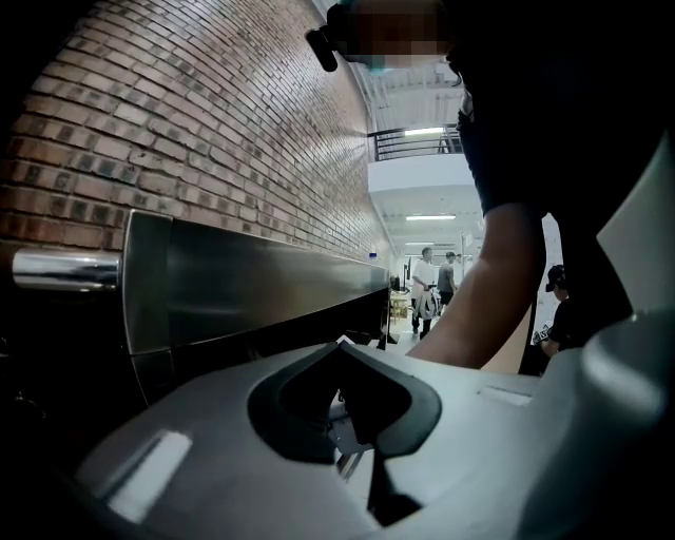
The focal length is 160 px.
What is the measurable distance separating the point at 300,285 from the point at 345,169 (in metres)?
1.763

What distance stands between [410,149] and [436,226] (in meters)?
2.119

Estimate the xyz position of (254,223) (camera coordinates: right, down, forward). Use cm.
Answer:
(-35.4, -19.9, 61.7)

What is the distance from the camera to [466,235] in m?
2.508

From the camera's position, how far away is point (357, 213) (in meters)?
1.894

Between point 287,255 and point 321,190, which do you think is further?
point 321,190

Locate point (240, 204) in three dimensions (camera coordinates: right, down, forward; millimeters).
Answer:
(-385, -261, 548)

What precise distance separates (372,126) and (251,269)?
4.227 metres

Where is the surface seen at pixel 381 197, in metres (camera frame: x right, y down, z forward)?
(0.762, -1.276, 2.618)

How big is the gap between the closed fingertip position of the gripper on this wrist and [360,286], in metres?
0.224

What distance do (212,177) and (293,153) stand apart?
1.841ft

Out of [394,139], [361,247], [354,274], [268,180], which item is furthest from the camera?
[394,139]

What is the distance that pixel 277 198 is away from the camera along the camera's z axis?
0.731 m

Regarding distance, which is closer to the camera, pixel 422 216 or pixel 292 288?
pixel 292 288

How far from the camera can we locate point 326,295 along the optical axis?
211mm

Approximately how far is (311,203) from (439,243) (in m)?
4.344

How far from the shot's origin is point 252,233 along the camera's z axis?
1.999 ft

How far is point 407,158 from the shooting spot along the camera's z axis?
7.241 feet

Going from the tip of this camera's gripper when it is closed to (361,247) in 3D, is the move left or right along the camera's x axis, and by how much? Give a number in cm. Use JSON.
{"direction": "right", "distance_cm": 29.8}

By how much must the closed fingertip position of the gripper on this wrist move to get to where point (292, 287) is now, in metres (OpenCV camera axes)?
(-0.054, -0.036, 0.046)

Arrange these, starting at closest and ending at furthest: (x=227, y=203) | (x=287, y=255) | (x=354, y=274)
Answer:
(x=287, y=255)
(x=354, y=274)
(x=227, y=203)

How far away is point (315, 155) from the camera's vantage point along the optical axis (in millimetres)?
1023

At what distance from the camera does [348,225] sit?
1634 mm

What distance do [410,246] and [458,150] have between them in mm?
3122

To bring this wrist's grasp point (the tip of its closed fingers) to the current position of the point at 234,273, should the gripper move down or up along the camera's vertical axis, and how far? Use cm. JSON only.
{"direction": "up", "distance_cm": 5.1}

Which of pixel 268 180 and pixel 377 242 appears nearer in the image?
pixel 268 180

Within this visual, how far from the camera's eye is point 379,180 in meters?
2.381
